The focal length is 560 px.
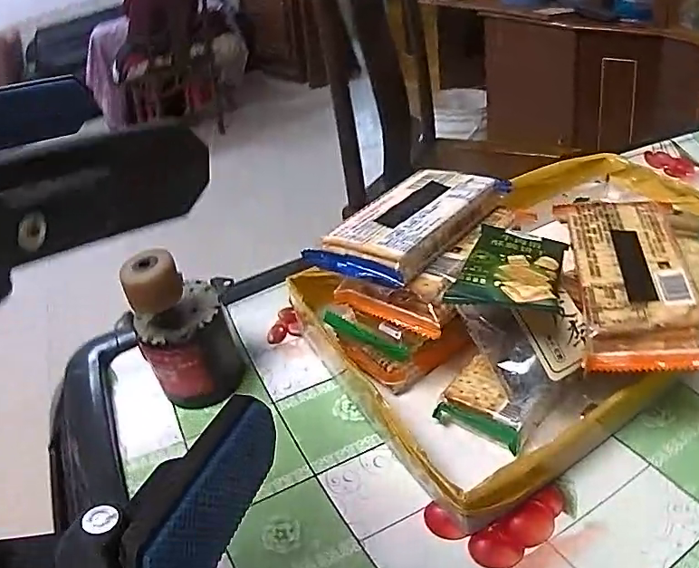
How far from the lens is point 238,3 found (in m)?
4.27

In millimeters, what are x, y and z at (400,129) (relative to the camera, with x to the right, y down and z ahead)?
(101, -320, 1133)

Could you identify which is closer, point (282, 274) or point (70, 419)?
point (70, 419)

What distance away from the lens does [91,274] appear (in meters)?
2.07

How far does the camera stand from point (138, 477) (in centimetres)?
27.8

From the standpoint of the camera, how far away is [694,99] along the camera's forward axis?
121.5 centimetres

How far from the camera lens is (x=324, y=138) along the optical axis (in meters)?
2.88

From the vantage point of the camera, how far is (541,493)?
23.4 cm

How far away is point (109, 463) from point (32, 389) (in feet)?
5.11

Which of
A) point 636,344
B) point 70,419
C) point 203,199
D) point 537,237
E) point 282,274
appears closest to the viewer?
point 636,344

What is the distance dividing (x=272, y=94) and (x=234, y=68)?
0.59 m

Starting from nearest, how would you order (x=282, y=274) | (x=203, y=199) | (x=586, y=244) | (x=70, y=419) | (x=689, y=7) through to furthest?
(x=586, y=244) → (x=70, y=419) → (x=282, y=274) → (x=689, y=7) → (x=203, y=199)

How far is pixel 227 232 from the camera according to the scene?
7.098 feet

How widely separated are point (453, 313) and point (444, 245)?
0.04 m

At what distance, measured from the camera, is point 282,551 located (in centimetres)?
23.5

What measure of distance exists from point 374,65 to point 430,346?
34.44 inches

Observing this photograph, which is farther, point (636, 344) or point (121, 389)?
point (121, 389)

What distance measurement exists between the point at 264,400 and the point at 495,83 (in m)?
1.65

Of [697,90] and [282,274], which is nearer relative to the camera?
[282,274]

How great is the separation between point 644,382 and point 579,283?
0.192 ft

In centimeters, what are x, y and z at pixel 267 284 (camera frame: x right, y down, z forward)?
(-6.1, 0.1, 41.0)

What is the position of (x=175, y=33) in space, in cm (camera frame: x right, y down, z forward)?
(-102.4, -130.0, 273.5)

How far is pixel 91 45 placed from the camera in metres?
2.99
